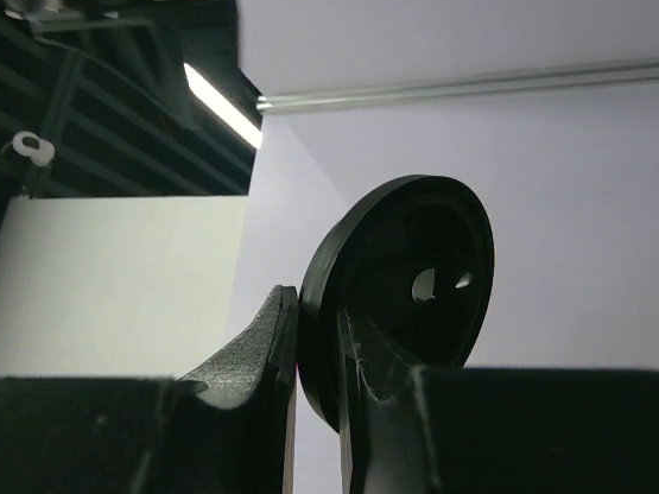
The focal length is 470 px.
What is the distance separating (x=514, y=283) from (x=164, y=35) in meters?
0.658

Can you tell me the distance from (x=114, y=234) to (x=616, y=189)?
1117 mm

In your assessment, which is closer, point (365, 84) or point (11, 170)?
point (365, 84)

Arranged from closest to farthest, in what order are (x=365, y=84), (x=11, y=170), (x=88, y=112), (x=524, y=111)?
(x=524, y=111), (x=365, y=84), (x=11, y=170), (x=88, y=112)

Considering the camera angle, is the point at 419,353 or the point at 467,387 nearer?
the point at 467,387

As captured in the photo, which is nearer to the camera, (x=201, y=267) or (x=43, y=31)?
(x=43, y=31)

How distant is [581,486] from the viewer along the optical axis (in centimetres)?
3.0

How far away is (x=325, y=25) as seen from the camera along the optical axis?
0.769m

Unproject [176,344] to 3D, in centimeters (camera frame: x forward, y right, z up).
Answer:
(101.4, -33.3, -21.3)

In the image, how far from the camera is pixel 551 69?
2.614 feet

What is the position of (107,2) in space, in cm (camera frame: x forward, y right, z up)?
(31.2, -15.1, 16.6)

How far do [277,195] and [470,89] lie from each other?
0.441m

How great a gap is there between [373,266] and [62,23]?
0.311m

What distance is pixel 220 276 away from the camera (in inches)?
40.22

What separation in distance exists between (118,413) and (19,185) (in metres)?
1.732

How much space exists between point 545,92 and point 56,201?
1.298 meters

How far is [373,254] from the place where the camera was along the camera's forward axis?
15.1 centimetres

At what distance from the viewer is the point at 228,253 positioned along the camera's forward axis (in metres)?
1.031

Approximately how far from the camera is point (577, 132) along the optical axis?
0.799 metres

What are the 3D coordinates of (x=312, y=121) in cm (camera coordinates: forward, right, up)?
(102.3, -3.6, 27.6)

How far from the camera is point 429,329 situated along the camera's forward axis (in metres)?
0.175

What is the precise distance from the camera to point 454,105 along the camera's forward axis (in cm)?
90.5

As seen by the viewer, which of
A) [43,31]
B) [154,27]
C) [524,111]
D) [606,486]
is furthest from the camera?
[524,111]
